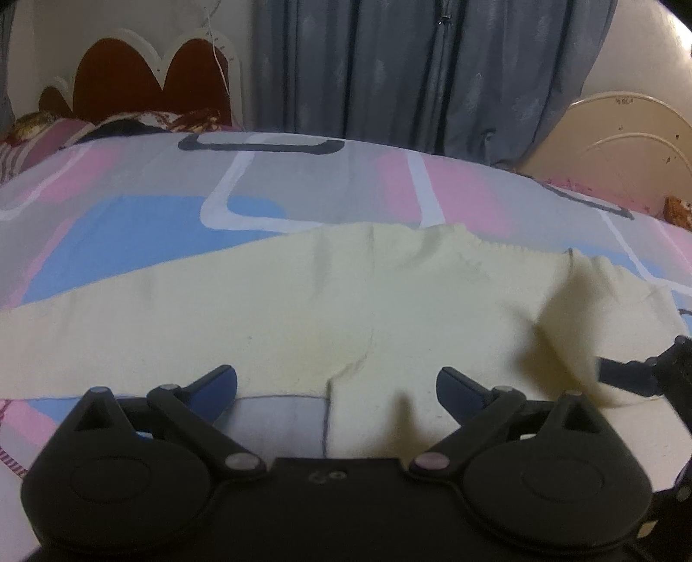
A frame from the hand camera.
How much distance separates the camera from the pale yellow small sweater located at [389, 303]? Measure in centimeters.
Approx. 23.2 centimeters
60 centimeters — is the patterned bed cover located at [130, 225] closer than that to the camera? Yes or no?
Yes
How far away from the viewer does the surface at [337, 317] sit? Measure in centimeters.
Approx. 22.0 centimeters
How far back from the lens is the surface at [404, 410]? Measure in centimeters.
Approx. 17.8 centimeters
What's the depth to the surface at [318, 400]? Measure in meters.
Approx. 0.184 meters
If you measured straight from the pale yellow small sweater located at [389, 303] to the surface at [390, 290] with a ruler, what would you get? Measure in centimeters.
Approx. 1.3 centimeters
